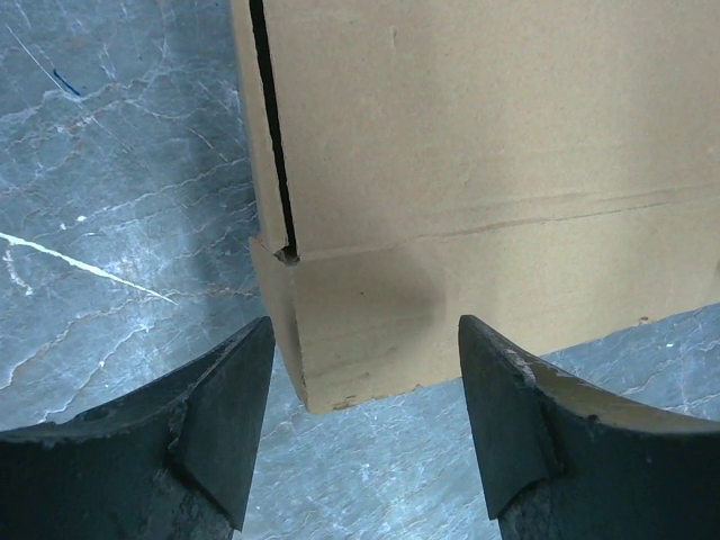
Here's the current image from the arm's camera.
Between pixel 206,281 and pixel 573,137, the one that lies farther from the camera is pixel 206,281.
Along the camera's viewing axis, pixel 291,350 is 5.7 in out.
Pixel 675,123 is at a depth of 6.4 in.
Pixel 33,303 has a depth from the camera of 6.7 in.
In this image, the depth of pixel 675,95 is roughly 6.3 in.
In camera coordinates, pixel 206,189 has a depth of 7.1 in.
